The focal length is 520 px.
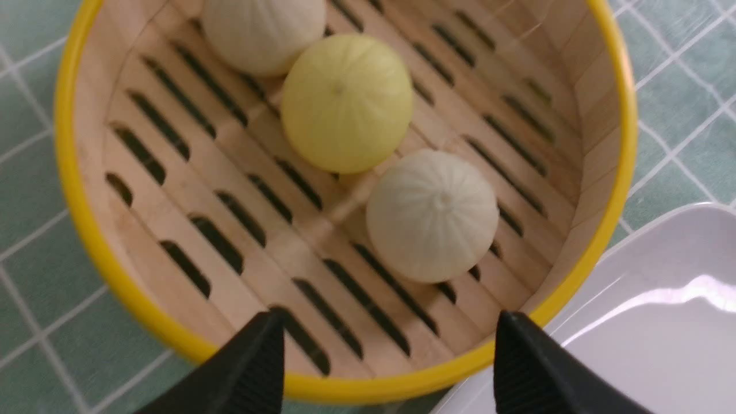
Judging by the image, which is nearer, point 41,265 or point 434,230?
point 434,230

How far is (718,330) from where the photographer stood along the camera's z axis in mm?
246

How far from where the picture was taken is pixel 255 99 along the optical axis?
239 mm

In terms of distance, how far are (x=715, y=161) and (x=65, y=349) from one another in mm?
331

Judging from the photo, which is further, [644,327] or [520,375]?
[644,327]

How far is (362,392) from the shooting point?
17.6cm

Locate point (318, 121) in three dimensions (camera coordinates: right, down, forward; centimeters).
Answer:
(-2.1, -3.7, 20.7)

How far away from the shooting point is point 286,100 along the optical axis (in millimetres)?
213

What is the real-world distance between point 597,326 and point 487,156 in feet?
0.304

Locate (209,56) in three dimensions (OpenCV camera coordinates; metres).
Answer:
(-0.075, -0.073, 0.242)

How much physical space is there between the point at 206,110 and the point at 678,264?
232 millimetres

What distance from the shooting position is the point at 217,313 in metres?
0.205

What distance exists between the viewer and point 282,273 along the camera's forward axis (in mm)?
215

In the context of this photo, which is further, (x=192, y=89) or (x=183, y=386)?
(x=192, y=89)

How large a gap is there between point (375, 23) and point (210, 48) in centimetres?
8.0

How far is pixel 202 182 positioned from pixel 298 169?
4.1 centimetres

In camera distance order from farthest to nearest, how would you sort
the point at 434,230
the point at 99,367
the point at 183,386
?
the point at 99,367, the point at 434,230, the point at 183,386

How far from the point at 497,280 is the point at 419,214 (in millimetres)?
55

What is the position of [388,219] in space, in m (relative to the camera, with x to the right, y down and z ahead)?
(0.007, 0.003, 0.198)

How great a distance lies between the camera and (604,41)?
22.4 cm

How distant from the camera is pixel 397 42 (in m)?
0.254

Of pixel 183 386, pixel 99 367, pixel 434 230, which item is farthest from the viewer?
pixel 99 367

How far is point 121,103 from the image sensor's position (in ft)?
0.749
